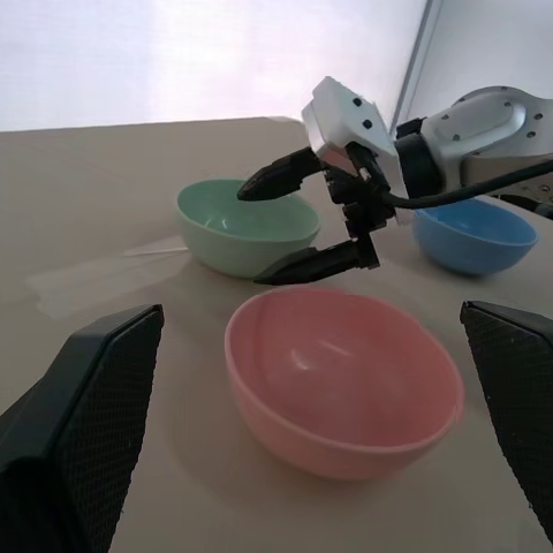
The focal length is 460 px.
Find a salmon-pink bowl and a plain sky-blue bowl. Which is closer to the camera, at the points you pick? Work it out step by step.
Salmon-pink bowl: pixel (345, 386), depth ≈ 29.7 cm
Plain sky-blue bowl: pixel (477, 248), depth ≈ 45.5 cm
Depths: 29.7 < 45.5
Answer: salmon-pink bowl
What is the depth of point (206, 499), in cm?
22.1
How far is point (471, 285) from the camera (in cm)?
46.0
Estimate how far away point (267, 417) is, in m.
0.209
